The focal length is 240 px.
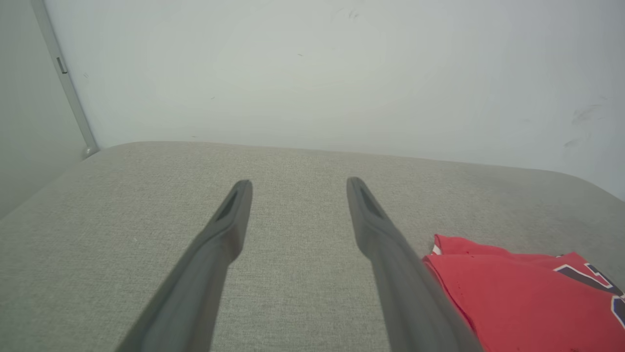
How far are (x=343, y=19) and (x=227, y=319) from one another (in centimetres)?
57.3

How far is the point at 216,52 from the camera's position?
0.551 m

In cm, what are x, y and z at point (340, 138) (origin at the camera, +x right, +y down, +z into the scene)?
(8.1, -8.0, 67.1)

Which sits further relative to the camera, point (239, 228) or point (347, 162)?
point (347, 162)

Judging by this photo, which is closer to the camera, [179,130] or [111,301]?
[111,301]

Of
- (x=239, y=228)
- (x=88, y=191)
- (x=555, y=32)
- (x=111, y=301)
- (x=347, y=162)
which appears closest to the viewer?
(x=239, y=228)

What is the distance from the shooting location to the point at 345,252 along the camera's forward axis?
27.1 centimetres

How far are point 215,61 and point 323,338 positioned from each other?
0.585m

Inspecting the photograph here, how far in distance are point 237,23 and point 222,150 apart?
0.945ft

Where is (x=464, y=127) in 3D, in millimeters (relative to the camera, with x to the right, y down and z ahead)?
(428, -110, 663)

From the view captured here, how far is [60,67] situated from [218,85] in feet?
1.210

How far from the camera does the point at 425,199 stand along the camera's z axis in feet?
1.219

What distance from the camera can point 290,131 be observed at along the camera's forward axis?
0.658 m

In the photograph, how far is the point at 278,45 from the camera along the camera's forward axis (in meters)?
0.546

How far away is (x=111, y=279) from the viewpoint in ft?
0.716

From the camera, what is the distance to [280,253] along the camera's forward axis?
26.2cm

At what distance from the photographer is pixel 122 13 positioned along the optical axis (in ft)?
1.644

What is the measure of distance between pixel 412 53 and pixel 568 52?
405mm

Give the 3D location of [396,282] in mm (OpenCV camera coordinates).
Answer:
(22, 30, 62)

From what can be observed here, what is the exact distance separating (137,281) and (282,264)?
0.447 feet

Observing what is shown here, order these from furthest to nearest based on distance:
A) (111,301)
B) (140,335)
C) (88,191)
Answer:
1. (88,191)
2. (111,301)
3. (140,335)

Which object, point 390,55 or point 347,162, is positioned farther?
point 390,55

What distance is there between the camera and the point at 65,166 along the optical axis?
57.8 cm
